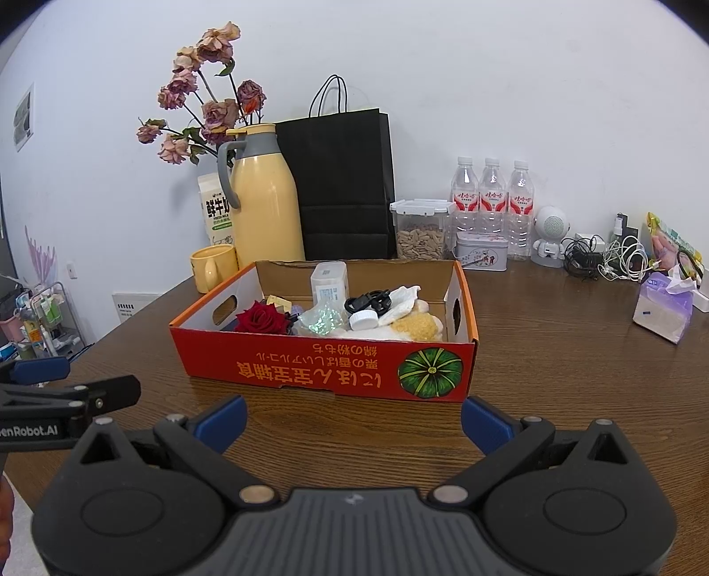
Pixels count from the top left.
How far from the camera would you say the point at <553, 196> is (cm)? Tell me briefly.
Around 63.8 centimetres.

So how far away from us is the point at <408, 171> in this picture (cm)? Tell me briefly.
Roughly 71.1 centimetres.

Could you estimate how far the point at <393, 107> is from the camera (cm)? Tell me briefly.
It's roughly 64.4 centimetres from the lens.

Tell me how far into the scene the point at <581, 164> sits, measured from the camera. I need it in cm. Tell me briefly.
57.7 centimetres from the camera.

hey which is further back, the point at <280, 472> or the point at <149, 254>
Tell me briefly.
Looks like the point at <149, 254>.

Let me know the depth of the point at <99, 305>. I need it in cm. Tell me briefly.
Around 127.0 centimetres.

